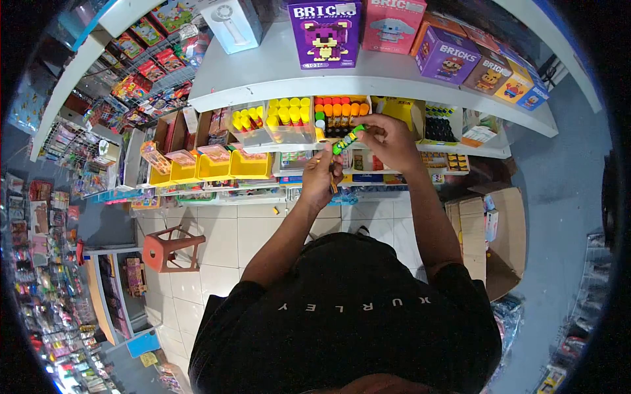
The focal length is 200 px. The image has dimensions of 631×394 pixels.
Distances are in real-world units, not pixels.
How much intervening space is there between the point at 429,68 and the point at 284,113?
30.9 centimetres

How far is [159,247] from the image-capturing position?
111.9cm

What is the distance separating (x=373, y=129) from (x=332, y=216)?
1.136m

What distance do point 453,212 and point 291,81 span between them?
0.949 m

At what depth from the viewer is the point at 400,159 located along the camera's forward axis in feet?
1.023

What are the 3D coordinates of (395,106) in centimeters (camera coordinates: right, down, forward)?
(23.9, -26.1, 48.4)

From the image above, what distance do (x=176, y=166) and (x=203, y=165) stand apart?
0.713 ft

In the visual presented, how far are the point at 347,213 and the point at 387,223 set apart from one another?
0.322 meters

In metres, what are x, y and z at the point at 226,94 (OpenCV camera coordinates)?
(-0.132, -0.169, 0.271)

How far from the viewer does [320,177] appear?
0.392 meters

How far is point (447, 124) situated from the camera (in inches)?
18.34

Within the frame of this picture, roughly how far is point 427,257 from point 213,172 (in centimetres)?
85.4

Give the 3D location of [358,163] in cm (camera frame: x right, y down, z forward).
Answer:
(19.2, -14.6, 76.9)

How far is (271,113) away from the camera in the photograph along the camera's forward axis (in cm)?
41.6

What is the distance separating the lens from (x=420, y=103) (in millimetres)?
415

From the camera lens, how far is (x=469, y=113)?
1.203 ft

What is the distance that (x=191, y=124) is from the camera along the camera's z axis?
2.800ft

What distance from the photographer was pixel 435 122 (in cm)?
47.0
